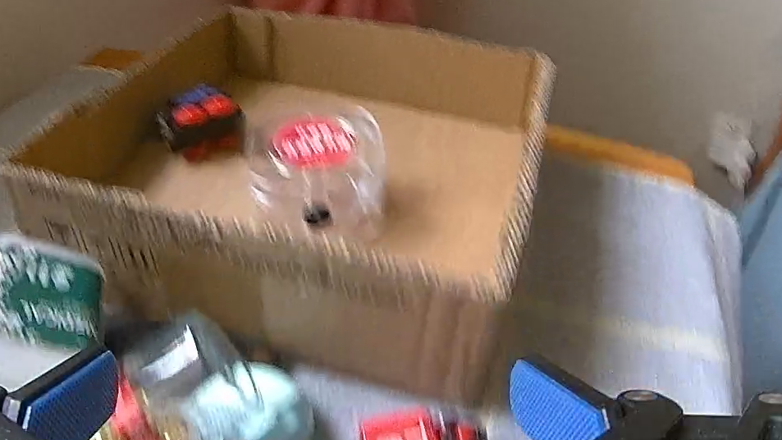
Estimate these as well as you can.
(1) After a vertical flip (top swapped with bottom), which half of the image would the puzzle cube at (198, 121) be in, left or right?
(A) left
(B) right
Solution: A
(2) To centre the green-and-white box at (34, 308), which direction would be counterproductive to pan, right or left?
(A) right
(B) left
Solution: A
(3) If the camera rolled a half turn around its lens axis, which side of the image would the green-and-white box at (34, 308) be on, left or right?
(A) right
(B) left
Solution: A
